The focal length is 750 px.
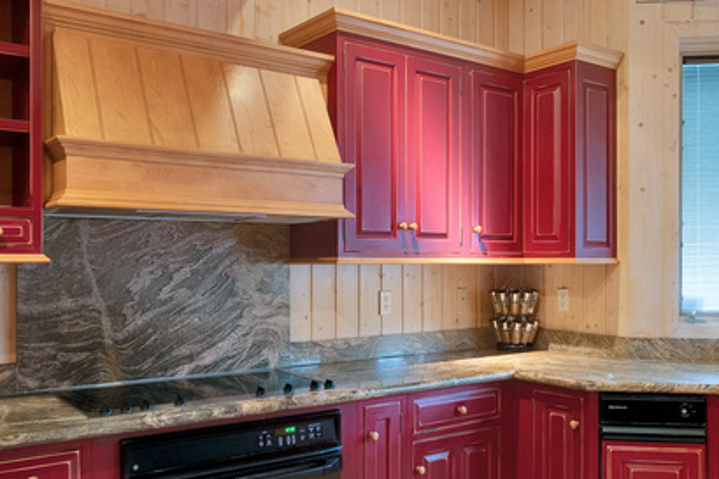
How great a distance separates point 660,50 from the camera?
348 centimetres

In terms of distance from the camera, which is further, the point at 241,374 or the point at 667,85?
the point at 667,85

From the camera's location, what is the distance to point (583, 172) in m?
3.39

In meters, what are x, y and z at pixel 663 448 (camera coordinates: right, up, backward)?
(1.15, -0.79, -2.79)

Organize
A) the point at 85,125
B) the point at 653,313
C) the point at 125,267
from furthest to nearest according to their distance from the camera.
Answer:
the point at 653,313
the point at 125,267
the point at 85,125

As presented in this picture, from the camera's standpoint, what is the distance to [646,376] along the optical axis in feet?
9.60

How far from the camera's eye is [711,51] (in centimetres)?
352

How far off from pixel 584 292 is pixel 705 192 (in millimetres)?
735

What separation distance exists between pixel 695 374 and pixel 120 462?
2.20 m

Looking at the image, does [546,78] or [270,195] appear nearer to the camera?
[270,195]

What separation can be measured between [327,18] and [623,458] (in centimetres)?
205

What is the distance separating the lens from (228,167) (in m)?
2.57

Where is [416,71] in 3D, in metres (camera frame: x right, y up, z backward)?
(0.24, 0.71, -3.19)

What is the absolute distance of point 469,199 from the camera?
3.35 metres

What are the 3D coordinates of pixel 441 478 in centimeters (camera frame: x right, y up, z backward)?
(33, -95, -294)

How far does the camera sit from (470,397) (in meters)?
3.03

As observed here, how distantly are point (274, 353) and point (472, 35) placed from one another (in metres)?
2.00

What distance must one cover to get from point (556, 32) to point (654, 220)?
1.09m

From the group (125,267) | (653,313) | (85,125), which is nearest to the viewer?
(85,125)

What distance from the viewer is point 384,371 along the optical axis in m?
3.06

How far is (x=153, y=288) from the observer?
2.82 meters

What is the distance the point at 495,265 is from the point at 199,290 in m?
1.64
